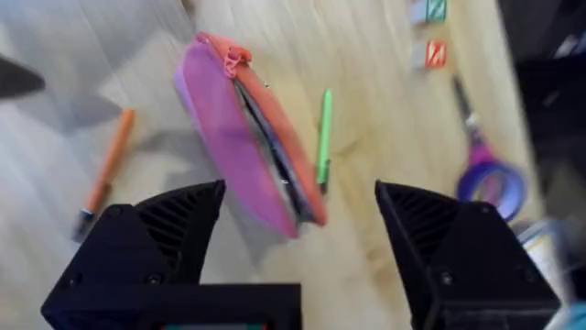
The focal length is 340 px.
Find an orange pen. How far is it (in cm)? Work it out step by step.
Location: (126, 117)
Opposite edges: (78, 240), (132, 109)
Size in pixels = √((132 − 78)² + (240 − 109)²) = 142 px
True size ≈ 14.4 cm
Distance = focal length × true size / size in pixels = 340 × 14.4 / 142 = 34.5 cm
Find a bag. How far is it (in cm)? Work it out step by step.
Location: (249, 136)
Opposite edges: (196, 39), (296, 223)
Size in pixels = √((296 − 196)² + (223 − 39)²) = 209 px
True size ≈ 20.4 cm
Distance = focal length × true size / size in pixels = 340 × 20.4 / 209 = 33.2 cm
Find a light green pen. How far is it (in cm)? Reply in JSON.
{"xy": [326, 105], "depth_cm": 40.9}
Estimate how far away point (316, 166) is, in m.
0.415
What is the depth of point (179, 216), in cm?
17.3
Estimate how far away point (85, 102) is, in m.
0.336
